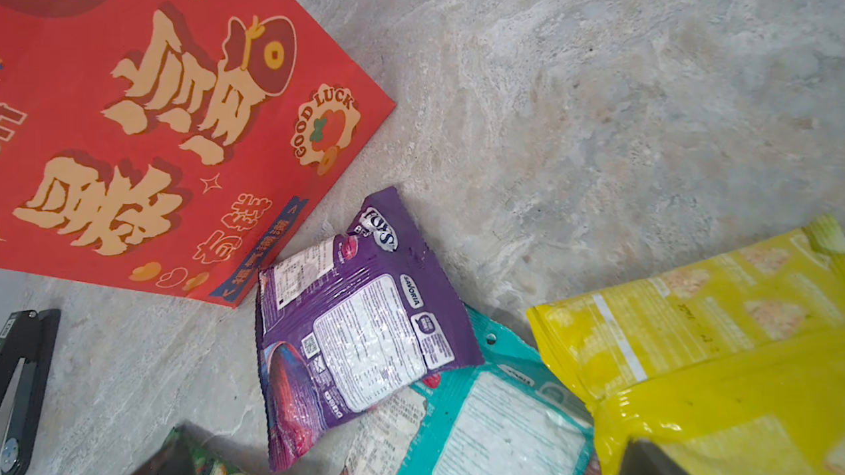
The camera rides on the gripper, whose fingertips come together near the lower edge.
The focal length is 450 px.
The yellow plastic packet at x=752, y=357 lies to the gripper's right.
The left/right displacement of the teal packet at x=468, y=457 relative to the tool tip is 31 mm to the right.
In the photo, the lighter purple packet at x=361, y=313 is found to the left of the gripper.
For the fingertips to be even with the lighter purple packet at x=361, y=313, the arm must advance 149 mm.
Only counting the approach direction, the yellow plastic packet at x=752, y=357 is forward of the fingertip plane by 65 mm.
